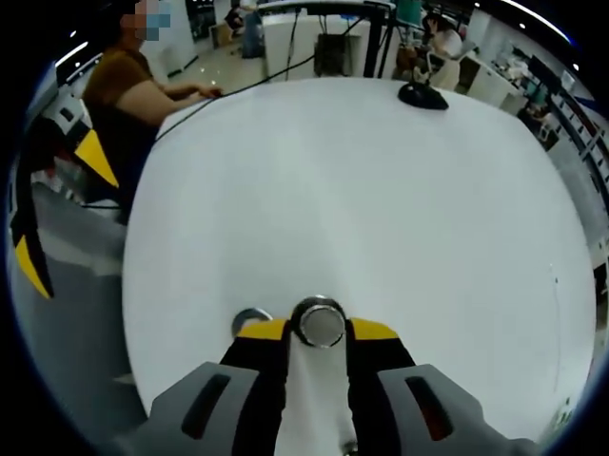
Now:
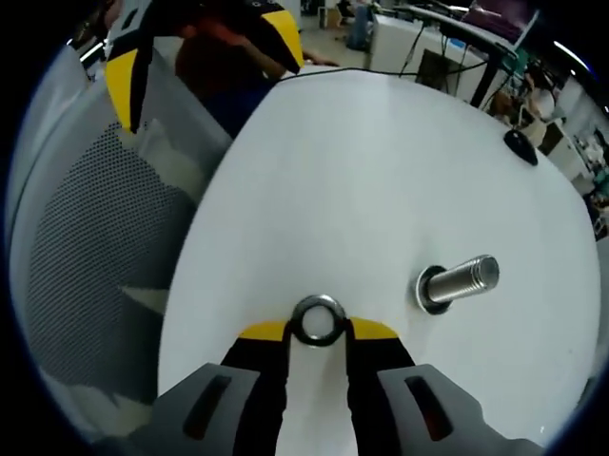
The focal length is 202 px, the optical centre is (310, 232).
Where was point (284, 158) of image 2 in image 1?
[161, 235]
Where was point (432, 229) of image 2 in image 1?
[305, 253]
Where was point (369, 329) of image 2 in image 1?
on the gripper
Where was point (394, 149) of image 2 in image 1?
[253, 178]
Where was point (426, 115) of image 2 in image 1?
[294, 115]
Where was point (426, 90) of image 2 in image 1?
[298, 84]
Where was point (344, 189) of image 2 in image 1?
[211, 248]
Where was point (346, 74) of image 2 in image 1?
[212, 106]
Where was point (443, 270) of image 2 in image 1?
[320, 299]
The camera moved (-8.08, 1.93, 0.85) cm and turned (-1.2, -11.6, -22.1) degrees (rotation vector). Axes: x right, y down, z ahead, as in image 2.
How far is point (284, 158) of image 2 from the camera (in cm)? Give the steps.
In image 1: (161, 235)
Lens distortion: too large to triangulate
Depth: about 18.4 cm
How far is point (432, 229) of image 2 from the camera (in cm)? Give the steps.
In image 1: (305, 253)
Lens distortion: too large to triangulate
Depth: about 14.9 cm
